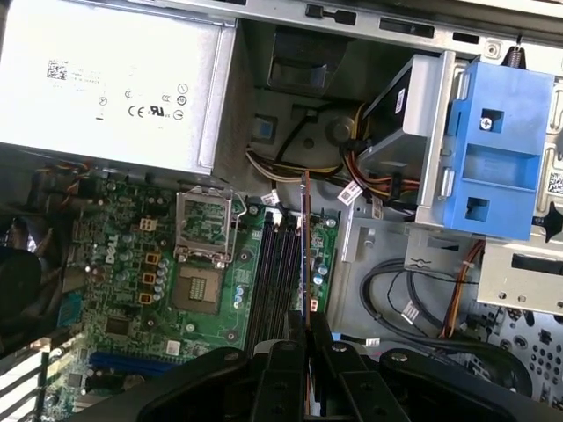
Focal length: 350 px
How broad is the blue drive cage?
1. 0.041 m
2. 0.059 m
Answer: 1
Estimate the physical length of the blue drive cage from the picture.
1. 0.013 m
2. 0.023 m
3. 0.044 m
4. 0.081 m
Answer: 4
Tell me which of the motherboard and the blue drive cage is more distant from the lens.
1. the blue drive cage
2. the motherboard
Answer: 2
